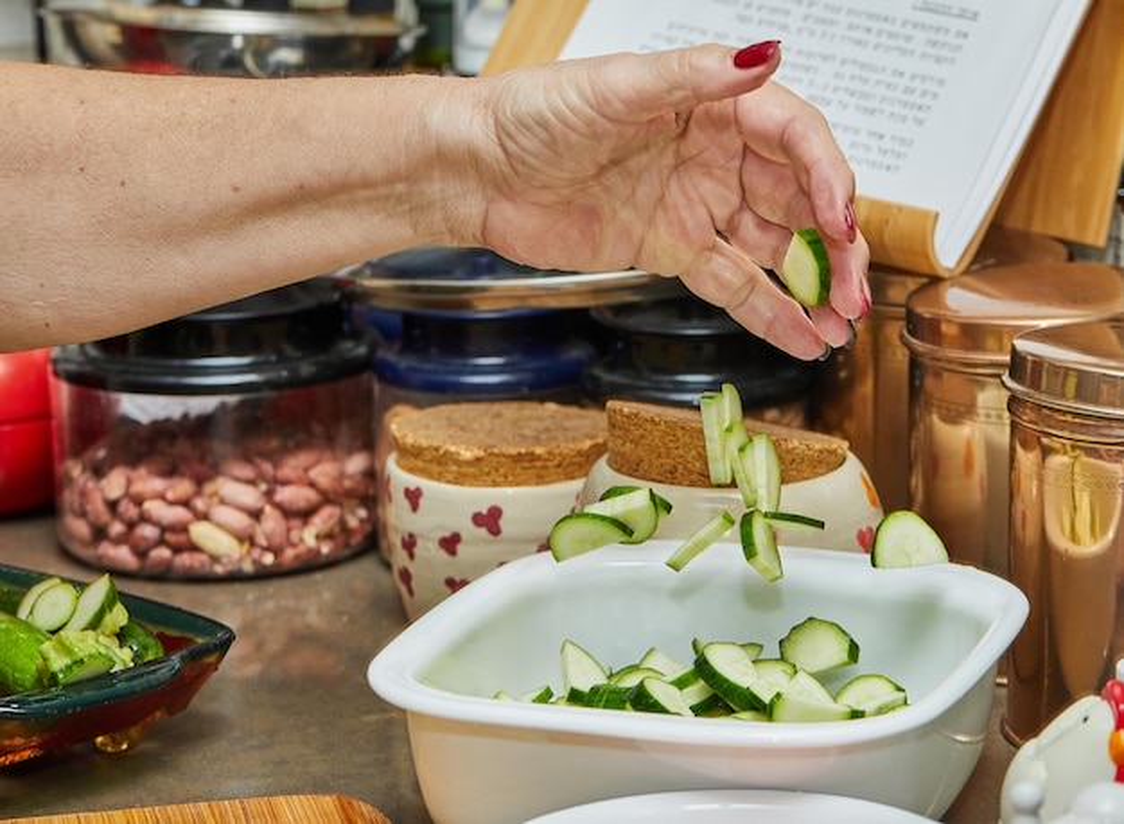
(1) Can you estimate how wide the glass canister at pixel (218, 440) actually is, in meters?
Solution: 0.142 meters
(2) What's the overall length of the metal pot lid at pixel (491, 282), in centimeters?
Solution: 17.7 centimeters
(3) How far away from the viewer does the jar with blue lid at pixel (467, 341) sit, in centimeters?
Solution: 138.0 centimeters
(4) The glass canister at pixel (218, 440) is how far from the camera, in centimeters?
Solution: 138.5 centimeters
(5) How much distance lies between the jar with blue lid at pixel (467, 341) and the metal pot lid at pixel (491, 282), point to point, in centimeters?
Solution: 3.6 centimeters
